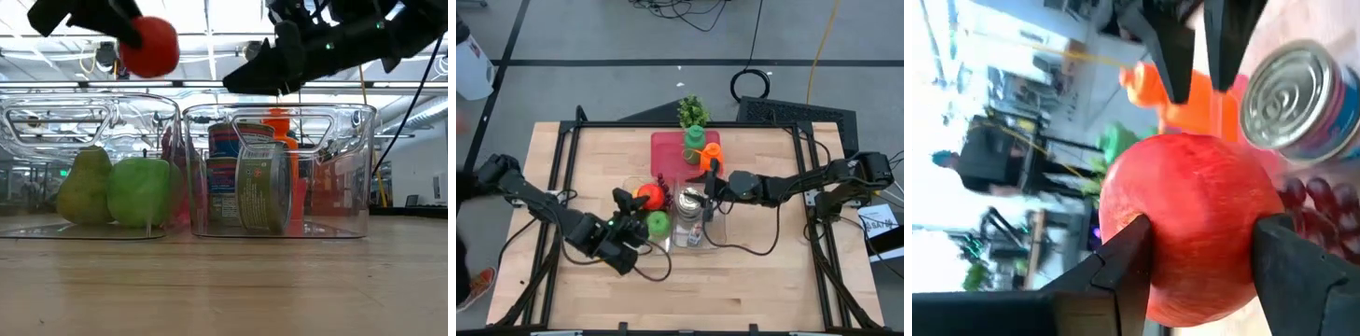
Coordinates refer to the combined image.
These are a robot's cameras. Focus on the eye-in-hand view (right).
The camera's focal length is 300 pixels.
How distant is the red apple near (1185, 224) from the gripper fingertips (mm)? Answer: approx 14 mm
